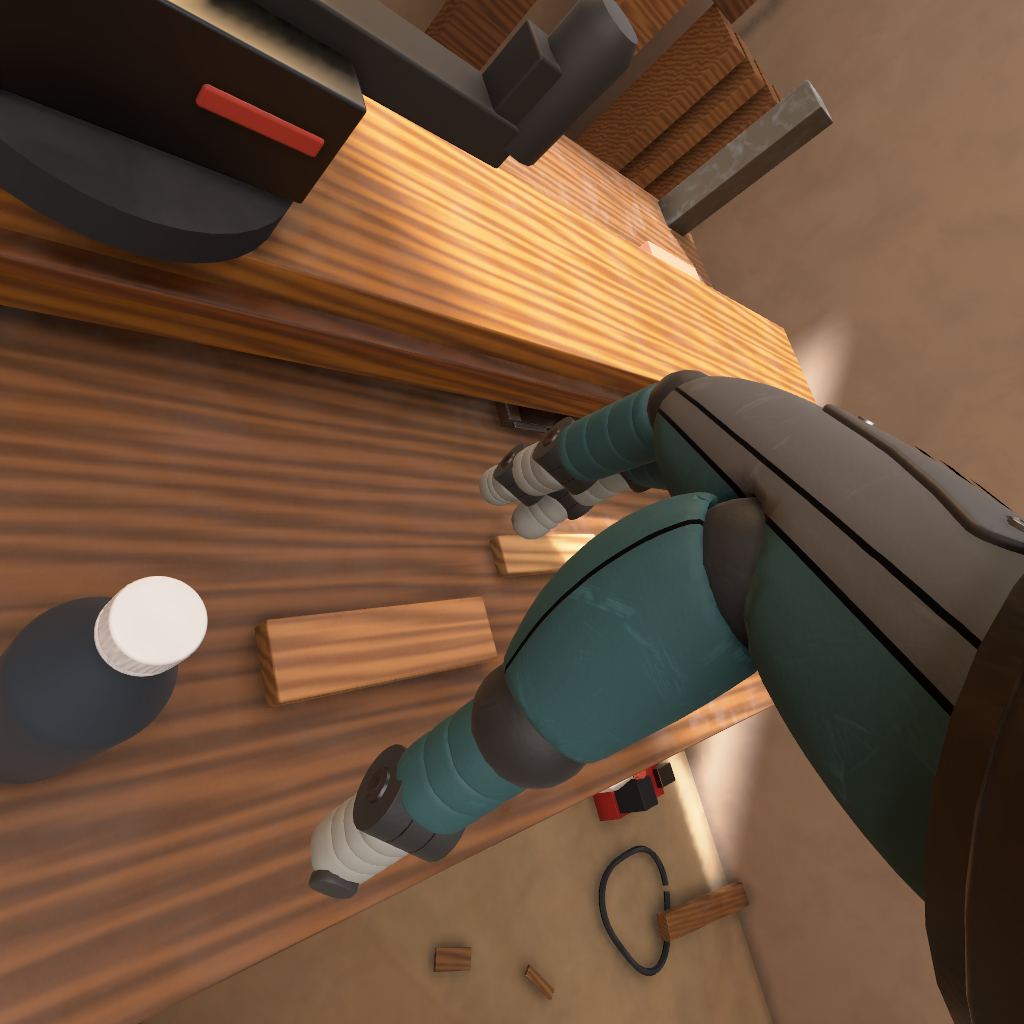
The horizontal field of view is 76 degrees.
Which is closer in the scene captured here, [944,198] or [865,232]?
[944,198]

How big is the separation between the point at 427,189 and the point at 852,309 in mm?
1582

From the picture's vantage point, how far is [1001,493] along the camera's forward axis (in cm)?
151.5

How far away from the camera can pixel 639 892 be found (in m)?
1.692

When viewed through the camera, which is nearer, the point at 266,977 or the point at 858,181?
the point at 266,977

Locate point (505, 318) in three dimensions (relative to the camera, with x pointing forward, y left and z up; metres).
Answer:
(0.526, 0.005, 0.155)

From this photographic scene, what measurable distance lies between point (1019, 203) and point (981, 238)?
93 millimetres

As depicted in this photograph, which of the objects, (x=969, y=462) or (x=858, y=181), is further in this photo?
(x=858, y=181)

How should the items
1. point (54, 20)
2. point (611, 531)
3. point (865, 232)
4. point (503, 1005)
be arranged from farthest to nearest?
point (865, 232) → point (503, 1005) → point (54, 20) → point (611, 531)

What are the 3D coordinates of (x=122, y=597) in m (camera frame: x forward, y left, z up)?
(0.193, 0.114, -0.025)

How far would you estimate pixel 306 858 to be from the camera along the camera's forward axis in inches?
14.70

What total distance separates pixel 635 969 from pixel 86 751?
172.7 centimetres

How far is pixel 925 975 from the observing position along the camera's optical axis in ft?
5.263

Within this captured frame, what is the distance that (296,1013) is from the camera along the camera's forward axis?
41.93 inches

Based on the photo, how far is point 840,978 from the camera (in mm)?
1736

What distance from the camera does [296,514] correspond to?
0.454 m

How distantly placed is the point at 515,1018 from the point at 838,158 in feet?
7.216

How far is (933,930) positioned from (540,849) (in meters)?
1.661

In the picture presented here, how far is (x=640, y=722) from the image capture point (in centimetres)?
8.3

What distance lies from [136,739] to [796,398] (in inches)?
14.30

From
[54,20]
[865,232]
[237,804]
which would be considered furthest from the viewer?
[865,232]

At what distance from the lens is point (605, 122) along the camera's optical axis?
1.808m

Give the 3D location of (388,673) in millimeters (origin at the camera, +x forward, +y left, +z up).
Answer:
(435, 82, -107)
